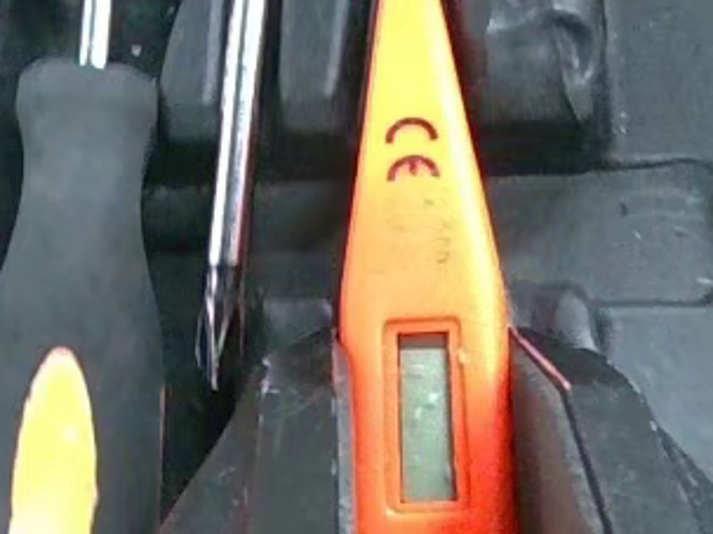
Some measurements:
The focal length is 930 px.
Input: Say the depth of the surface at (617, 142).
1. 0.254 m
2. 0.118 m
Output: 2.
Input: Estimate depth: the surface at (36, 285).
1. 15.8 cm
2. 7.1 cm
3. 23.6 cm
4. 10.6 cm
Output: 4.
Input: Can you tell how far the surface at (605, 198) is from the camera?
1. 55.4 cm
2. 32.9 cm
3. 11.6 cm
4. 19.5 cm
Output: 3.
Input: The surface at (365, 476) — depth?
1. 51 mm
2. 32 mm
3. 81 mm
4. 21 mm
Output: 3.
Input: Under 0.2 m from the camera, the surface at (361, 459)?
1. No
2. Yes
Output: 2.
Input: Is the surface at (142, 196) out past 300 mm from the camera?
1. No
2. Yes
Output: 1.
